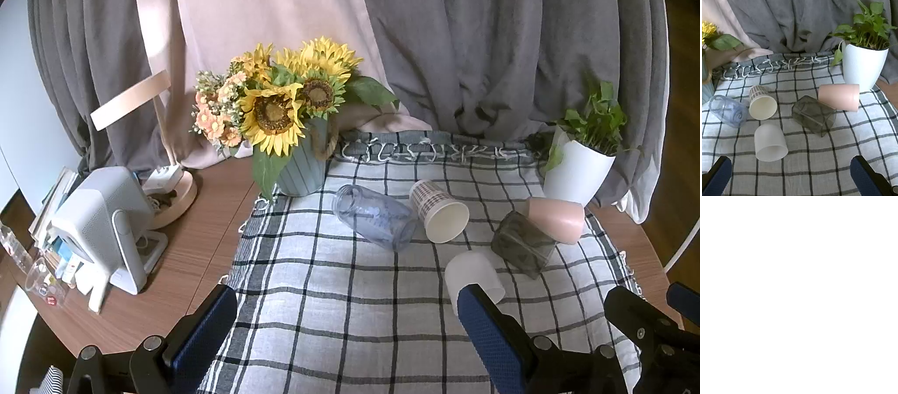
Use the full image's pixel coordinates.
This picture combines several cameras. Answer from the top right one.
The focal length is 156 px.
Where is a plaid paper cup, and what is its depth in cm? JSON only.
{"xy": [761, 102], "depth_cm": 39.2}
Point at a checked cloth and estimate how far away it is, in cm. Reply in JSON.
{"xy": [788, 193], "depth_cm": 28.8}
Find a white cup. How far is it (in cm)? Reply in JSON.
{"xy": [769, 142], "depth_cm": 30.4}
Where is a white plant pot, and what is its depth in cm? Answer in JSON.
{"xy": [863, 66], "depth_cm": 37.9}
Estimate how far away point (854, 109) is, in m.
0.373
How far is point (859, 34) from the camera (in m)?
0.367
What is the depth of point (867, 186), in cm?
7.9
